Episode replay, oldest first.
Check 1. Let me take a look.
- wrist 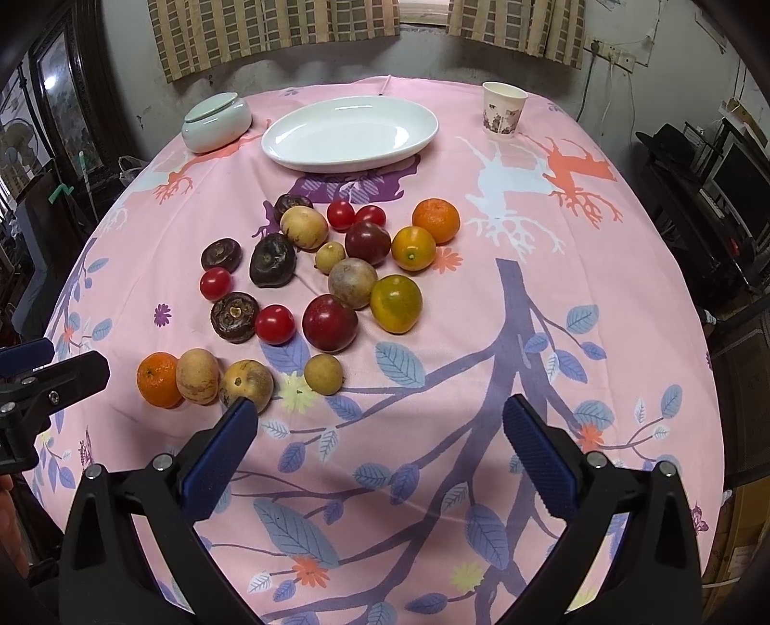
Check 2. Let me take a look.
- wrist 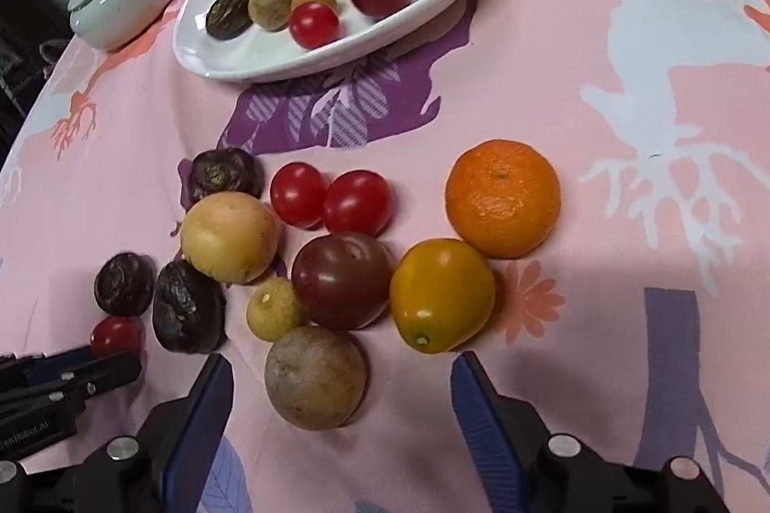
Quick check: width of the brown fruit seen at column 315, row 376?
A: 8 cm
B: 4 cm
B

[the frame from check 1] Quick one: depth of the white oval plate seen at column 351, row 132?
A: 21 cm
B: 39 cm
B

